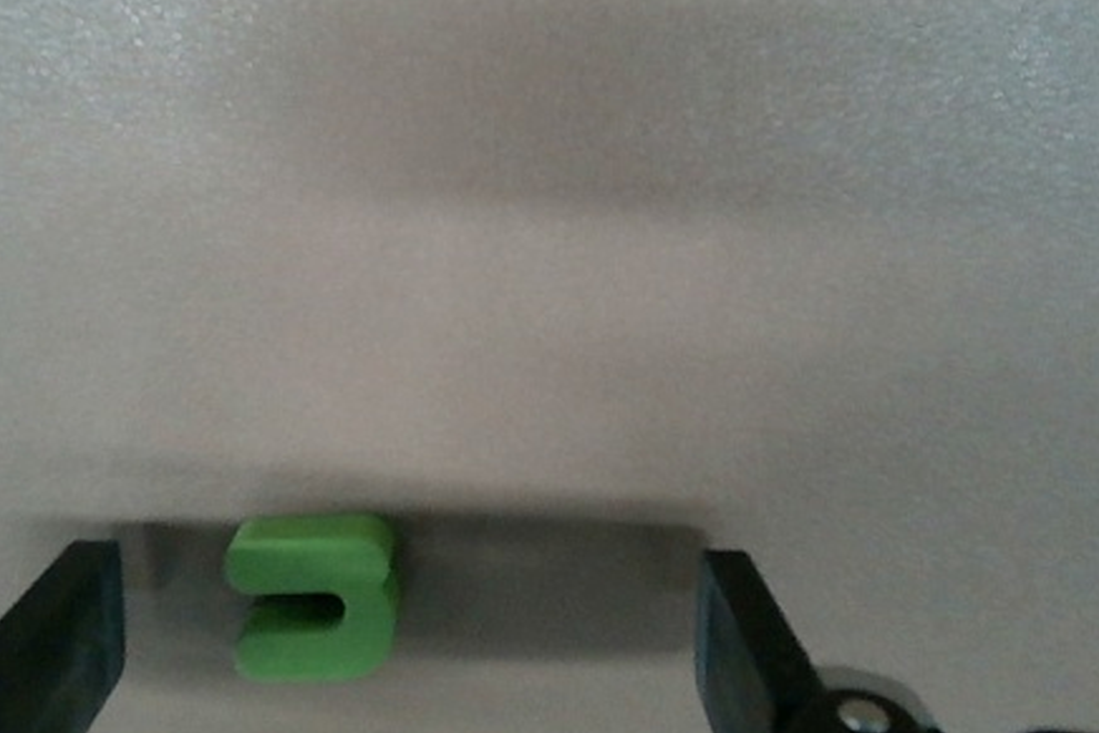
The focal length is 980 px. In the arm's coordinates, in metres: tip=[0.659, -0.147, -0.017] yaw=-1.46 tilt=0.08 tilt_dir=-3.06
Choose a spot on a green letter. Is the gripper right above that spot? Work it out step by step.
Green letter: at (311, 590)
Spot straight below the gripper: (410, 596)
Error right in the image ~ -0.014 m
Error up in the image ~ 0.014 m
Image right, in the arm's axes = (cos(yaw), sin(yaw)) = (cos(-1.46), sin(-1.46)) = (0.111, -0.994)
Image up, in the arm's axes = (-sin(yaw), cos(yaw)) = (0.994, 0.111)
Move = error right * image right + error up * image up = -0.014 * (0.111, -0.994) + 0.014 * (0.994, 0.111) = (0.012, 0.015) m
Target = tip + move = (0.659, -0.147) + (0.012, 0.015) = (0.671, -0.132) m
Distance to move = sqrt(0.012**2 + 0.015**2) = 0.019 m
Lined up (within 0.02 m)? 0.019 < 0.02, so yes
